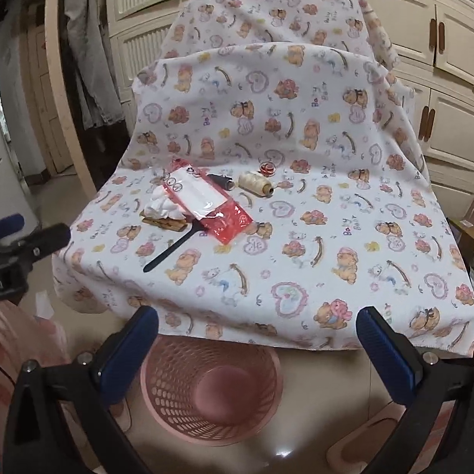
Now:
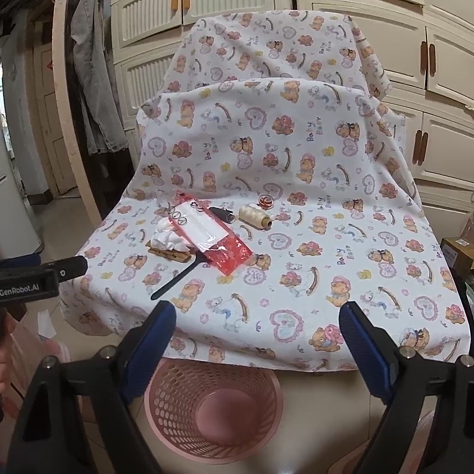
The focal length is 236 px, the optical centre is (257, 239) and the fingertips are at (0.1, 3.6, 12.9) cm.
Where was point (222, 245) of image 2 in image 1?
[220, 211]
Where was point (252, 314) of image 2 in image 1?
[252, 286]
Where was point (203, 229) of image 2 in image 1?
[200, 196]
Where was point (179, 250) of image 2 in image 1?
[174, 218]
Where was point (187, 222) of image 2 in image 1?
[182, 188]
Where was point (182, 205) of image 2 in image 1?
[177, 171]
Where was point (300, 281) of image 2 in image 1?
[304, 252]
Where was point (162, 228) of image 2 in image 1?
[157, 197]
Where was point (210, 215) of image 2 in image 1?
[207, 181]
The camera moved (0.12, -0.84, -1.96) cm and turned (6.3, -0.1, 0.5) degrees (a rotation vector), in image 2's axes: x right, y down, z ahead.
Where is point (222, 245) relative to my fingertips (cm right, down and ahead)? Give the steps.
In image 1: (220, 211)
Lens distortion: small
With the camera's turn undone = (220, 211) rotated by (-6.3, 0.1, -0.5) degrees = (221, 237)
Disparity in y = 237 - 245 = -8 px, too small to triangulate
Depth: about 28.3 cm
Right of the camera = (x - centre x) * depth / focal length = (222 - 257) * 28.3 / 236 = -4.2 cm
Down from the camera = (y - centre y) * depth / focal length = (245 - 239) * 28.3 / 236 = 0.7 cm
From the fingertips = (right, down, depth) - fingertips = (-4.2, 0.7, 28.3) - (0.1, 3.6, 12.9) = (-4.3, -2.9, 15.4) cm
If I closed now, would that point be between the fingertips? no
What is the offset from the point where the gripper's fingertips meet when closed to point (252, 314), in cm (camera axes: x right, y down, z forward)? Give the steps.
In image 1: (252, 286)
Lens distortion: small
With the camera's turn undone = (252, 286) rotated by (-6.3, 0.1, -0.5) degrees = (253, 314)
Disparity in x = 253 - 252 = 1 px, too small to triangulate
Depth: about 22.8 cm
Right of the camera: about -0.5 cm
Down from the camera: about 7.5 cm
From the fingertips = (right, down, depth) - fingertips = (-0.5, 7.5, 22.8) - (0.1, 3.6, 12.9) = (-0.6, 3.9, 9.9) cm
If I closed now, would that point be between the fingertips? no
